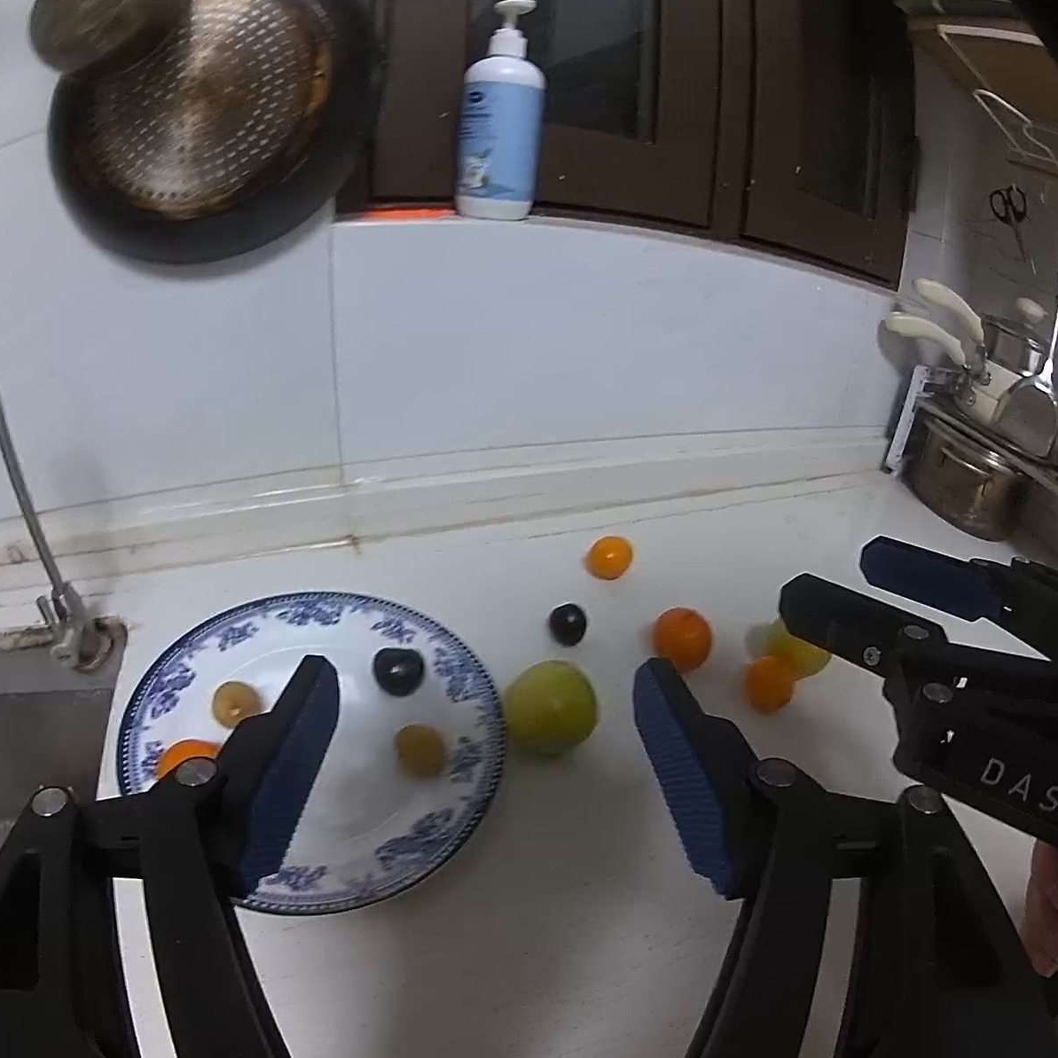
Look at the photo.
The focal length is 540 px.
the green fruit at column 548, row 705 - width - 1.8 in
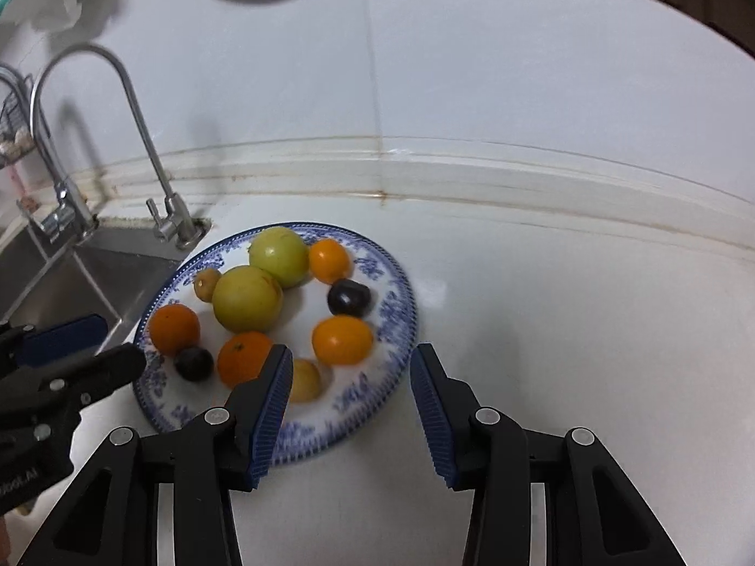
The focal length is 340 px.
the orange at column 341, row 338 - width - 1.4 in
